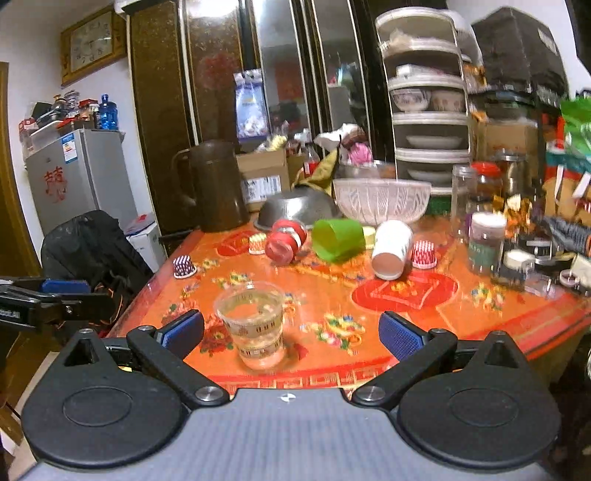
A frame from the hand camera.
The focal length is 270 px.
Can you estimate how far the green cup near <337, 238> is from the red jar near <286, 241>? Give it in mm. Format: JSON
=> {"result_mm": 90}
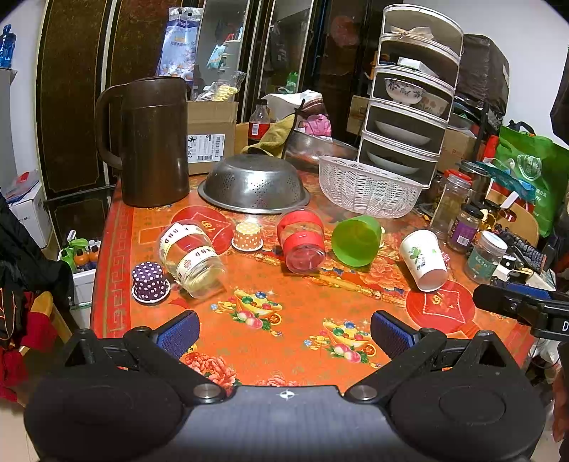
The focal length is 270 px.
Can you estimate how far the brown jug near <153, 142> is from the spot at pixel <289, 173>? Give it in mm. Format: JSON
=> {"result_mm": 285}
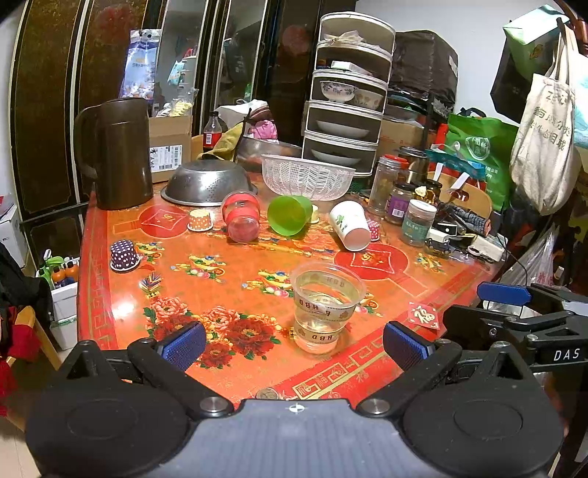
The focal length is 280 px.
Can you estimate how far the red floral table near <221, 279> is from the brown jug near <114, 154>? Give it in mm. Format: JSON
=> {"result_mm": 406}
